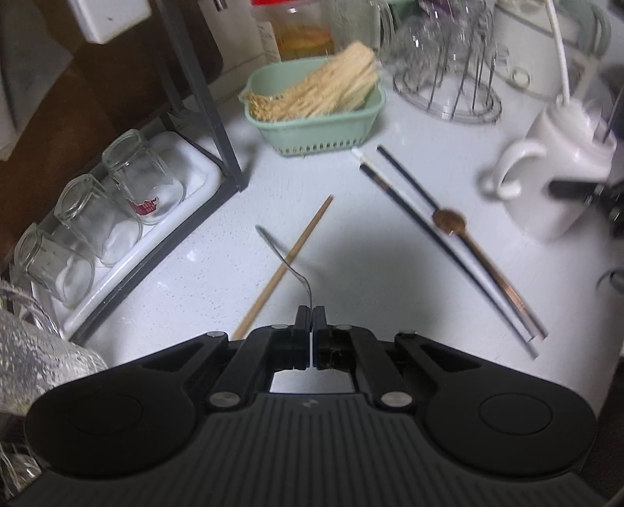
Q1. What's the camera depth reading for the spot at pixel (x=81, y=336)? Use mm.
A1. Approximately 215 mm

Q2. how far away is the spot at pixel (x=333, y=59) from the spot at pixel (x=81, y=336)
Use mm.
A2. Approximately 383 mm

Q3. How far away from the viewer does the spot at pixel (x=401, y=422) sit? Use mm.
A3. Approximately 51 mm

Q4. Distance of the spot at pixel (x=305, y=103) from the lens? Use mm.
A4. Approximately 265 mm

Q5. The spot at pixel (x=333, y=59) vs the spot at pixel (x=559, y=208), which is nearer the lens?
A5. The spot at pixel (x=559, y=208)

